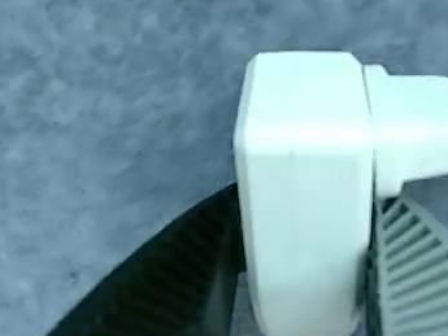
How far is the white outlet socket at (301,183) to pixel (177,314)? Around 2.8 cm
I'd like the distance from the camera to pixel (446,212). Around 11.6 cm
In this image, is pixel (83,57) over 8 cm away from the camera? Yes
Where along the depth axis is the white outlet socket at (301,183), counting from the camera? Around 9.4 cm
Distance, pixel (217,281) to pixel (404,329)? Around 3.3 cm
